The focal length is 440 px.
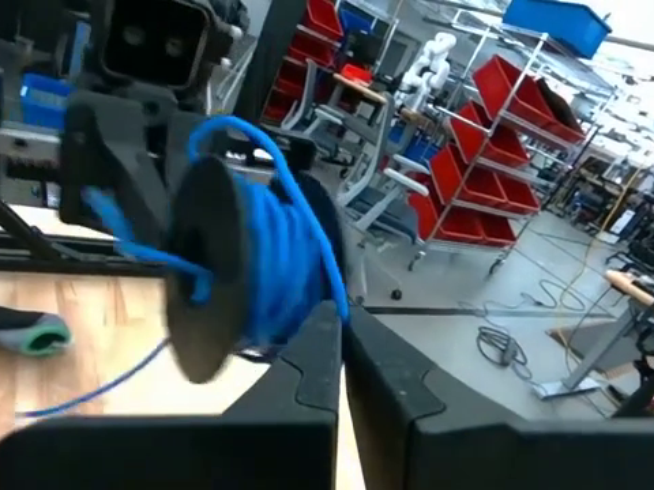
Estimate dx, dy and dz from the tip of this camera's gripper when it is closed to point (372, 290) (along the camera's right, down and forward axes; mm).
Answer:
(268, 259, 2604)

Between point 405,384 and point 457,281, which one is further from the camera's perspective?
point 457,281

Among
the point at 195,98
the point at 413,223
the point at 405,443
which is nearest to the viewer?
the point at 405,443

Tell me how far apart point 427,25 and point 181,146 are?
597.8 centimetres

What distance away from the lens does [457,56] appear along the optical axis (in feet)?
12.009

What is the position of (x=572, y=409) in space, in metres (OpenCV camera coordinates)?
(1.385, 0.929, 2.557)

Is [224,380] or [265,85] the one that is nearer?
[224,380]

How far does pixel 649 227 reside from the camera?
5.301m

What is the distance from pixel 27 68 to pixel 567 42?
3.292 metres

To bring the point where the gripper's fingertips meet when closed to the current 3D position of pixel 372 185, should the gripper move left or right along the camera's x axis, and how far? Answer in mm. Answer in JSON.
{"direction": "right", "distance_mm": 245}

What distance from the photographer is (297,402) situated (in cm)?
6.1

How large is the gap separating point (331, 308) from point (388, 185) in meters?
2.412

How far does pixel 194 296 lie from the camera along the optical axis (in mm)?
123

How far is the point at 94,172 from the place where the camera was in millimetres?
175

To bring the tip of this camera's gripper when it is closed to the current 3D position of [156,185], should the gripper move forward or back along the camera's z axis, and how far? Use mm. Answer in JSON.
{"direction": "forward", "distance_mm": 43}

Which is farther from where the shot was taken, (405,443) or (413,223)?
(413,223)

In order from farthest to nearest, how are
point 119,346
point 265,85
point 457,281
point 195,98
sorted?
point 265,85, point 457,281, point 119,346, point 195,98

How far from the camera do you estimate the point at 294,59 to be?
456.4 cm

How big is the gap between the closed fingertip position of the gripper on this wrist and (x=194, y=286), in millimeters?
45

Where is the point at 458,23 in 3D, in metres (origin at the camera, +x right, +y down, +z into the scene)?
(1.547, -2.625, 5.306)

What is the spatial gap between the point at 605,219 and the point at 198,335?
638.4cm

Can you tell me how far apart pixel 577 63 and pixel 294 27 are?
2.548m

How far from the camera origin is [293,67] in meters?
4.583

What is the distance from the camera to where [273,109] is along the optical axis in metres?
4.712

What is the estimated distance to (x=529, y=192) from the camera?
12.305 feet

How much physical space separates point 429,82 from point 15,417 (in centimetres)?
348.2

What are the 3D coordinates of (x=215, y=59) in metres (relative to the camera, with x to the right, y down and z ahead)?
(-0.055, -0.091, 0.213)
